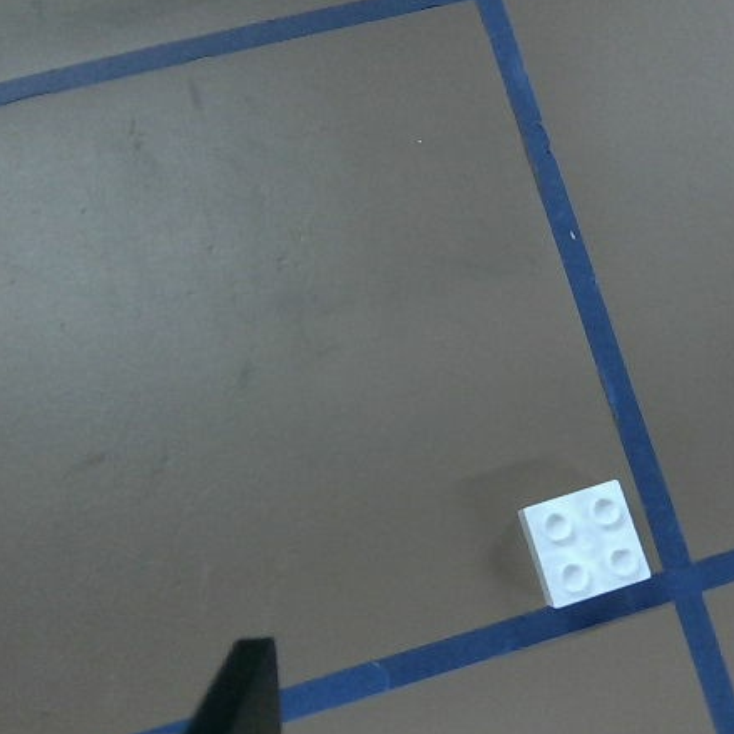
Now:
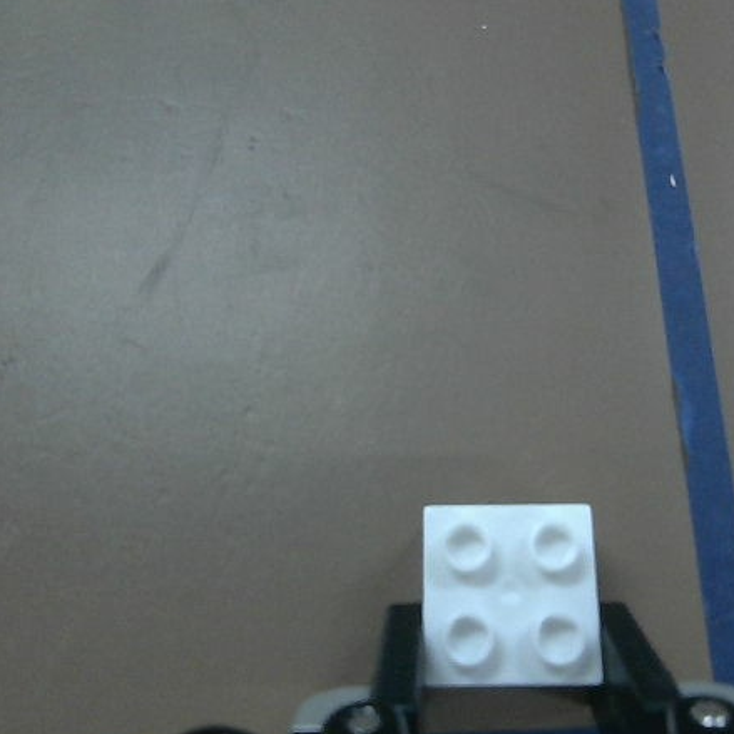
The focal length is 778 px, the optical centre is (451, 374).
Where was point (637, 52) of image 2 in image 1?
[530, 140]
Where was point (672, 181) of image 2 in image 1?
[572, 235]
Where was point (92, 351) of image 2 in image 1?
[218, 439]
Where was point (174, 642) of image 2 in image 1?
[335, 609]
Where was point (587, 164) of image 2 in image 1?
[514, 234]
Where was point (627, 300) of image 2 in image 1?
[560, 326]
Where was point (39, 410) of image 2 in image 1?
[196, 487]
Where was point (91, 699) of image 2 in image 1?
[295, 655]
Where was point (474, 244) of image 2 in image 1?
[452, 308]
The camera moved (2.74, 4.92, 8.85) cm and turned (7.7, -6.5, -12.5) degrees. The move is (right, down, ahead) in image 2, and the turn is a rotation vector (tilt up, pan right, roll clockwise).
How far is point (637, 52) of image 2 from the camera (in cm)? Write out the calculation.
In image 1: (530, 140)
Lens distortion: small
Corrected for the turn = (530, 140) rotated by (-7.7, 6.5, 12.5) degrees = (654, 278)
Disparity in y = 278 − 52 = 226 px
Pixels from centre = 278 − 374 = -96 px
Depth = (focal length × move down − pixels from centre × move ahead) ÷ disparity = (778 × 4.92 − (-96) × 8.85) ÷ 226 = (3827.76 − (-849.6)) ÷ 226 = 4677.36 ÷ 226 = 20.7 cm
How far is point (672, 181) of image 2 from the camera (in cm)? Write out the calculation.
In image 1: (572, 235)
Lens distortion: small
Corrected for the turn = (572, 235) rotated by (-7.7, 6.5, 12.5) degrees = (678, 377)
Disparity in y = 377 − 181 = 196 px
Pixels from centre = 377 − 374 = 3 px
Depth = (focal length × move down − pixels from centre × move ahead) ÷ disparity = (778 × 4.92 − 3 × 8.85) ÷ 196 = (3827.76 − 26.55) ÷ 196 = 3801.21 ÷ 196 = 19.4 cm
